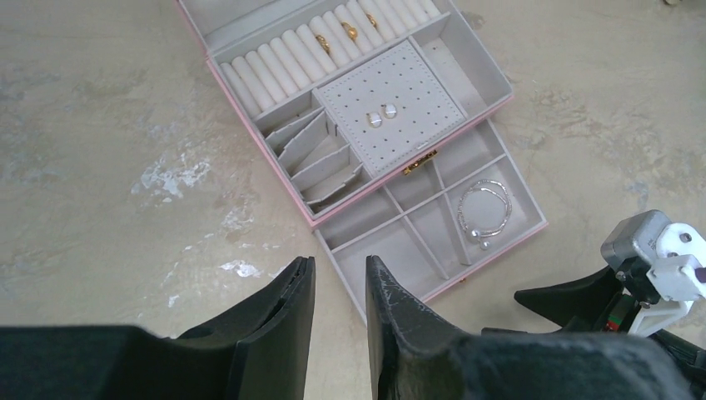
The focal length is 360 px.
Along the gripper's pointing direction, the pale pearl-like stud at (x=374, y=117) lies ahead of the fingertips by 187 mm.
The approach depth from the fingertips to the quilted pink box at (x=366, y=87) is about 215 mm.
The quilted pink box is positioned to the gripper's right.
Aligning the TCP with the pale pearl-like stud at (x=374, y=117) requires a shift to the right.
